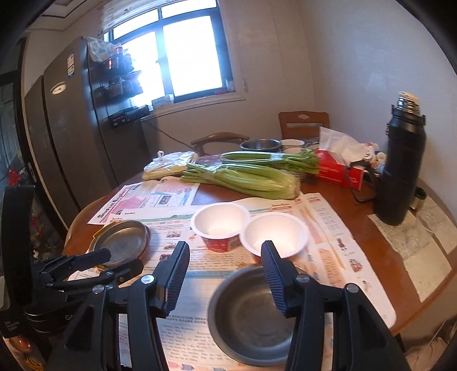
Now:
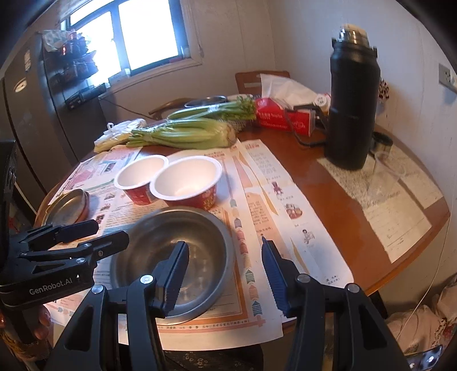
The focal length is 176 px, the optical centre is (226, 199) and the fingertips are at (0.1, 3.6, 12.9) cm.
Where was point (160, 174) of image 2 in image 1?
[247, 228]
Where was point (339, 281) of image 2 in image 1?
[387, 319]
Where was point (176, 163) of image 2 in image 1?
[260, 218]
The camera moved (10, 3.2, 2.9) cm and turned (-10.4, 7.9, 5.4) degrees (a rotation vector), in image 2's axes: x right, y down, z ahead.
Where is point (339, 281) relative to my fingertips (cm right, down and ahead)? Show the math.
Same point in image 1: (387, 319)
Lens distortion: too large to triangulate
Depth ~ 15.6 cm
Right of the camera ~ 13.0 cm
Down from the camera ~ 9.5 cm
From the fingertips = (right, down, depth) - fingertips = (13.0, 9.5, 15.6) - (0.1, 3.6, 12.9) = (12.9, 5.9, 2.7) cm
Is that point where the fingertips would close? no
